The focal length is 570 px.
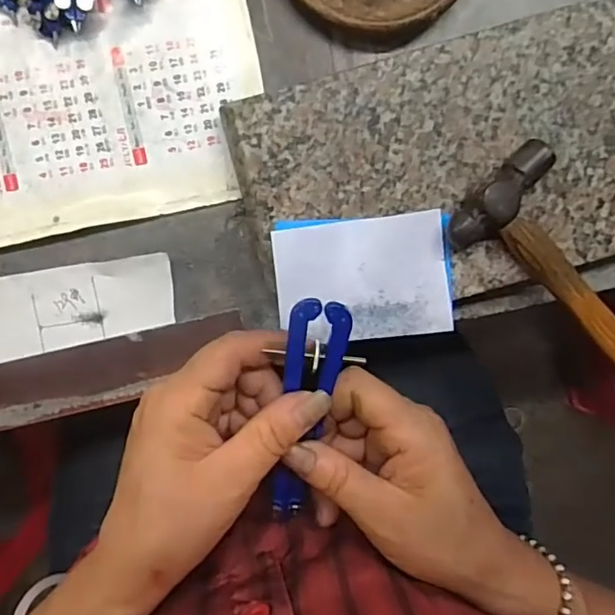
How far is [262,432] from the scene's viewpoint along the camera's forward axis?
0.830 feet

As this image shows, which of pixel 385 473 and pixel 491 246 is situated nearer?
pixel 385 473

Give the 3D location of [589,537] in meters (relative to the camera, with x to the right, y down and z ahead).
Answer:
(0.535, 0.438, 1.156)

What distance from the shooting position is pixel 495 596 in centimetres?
27.7

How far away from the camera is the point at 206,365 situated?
0.251 m

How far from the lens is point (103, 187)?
1.000 ft

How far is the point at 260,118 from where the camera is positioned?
0.288m

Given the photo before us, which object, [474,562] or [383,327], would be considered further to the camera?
[383,327]

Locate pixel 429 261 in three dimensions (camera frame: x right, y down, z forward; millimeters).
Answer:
(64, -25, 310)

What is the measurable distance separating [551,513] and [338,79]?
1.131 m

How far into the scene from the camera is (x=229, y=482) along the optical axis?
0.795ft

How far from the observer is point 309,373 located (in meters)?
0.263

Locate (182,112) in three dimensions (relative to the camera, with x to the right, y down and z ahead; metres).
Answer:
(-0.070, -0.107, 0.304)

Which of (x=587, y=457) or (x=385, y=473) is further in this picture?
(x=587, y=457)

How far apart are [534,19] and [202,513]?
289mm

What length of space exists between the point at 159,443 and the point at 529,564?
0.192 meters

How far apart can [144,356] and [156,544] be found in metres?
0.115

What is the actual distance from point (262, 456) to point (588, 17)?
27.5cm

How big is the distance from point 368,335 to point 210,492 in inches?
4.77

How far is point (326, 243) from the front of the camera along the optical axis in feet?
0.973

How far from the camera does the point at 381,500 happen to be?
10.51 inches

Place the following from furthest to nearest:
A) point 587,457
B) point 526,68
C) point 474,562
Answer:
point 587,457 > point 526,68 > point 474,562

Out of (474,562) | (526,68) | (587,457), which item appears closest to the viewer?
(474,562)
